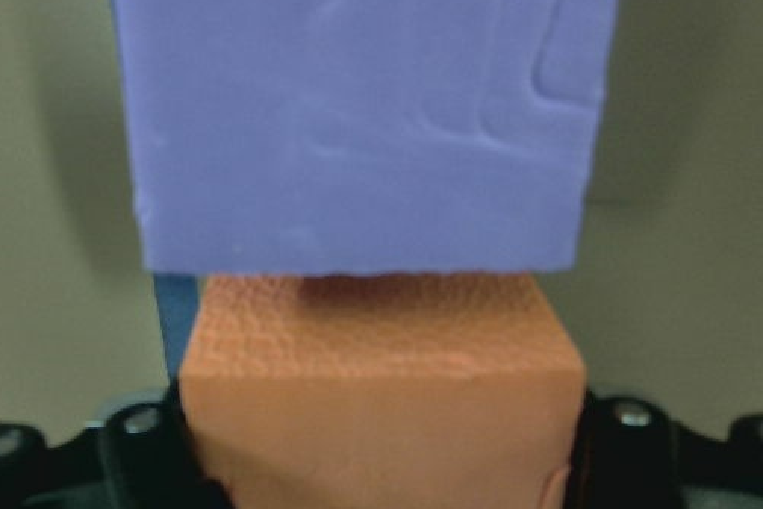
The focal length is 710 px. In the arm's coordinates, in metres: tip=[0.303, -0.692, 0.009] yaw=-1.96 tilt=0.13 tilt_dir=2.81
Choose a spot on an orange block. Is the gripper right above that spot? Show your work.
Orange block: at (383, 406)
Going straight down, the gripper lands at: (367, 342)
Error right in the picture ≈ 0.000 m
Error up in the picture ≈ 0.022 m (measured in the arm's xy plane; from this camera angle, the point appears below the landing spot)
Picture right, in the arm's axes = (cos(yaw), sin(yaw)) = (cos(-1.96), sin(-1.96)) = (-0.379, -0.925)
Picture up, in the arm's axes = (-sin(yaw), cos(yaw)) = (0.925, -0.379)
Move = error right × picture right + error up × picture up = 0.000 × (-0.379, -0.925) + 0.022 × (0.925, -0.379) = (0.020, -0.008) m
New position = tip + move = (0.303, -0.692) + (0.020, -0.008) = (0.323, -0.700) m
Length of the move = √(0.020² + (-0.008)²) = 0.022 m
Lined up (within 0.02 m)? 0.022 ≥ 0.02, so no
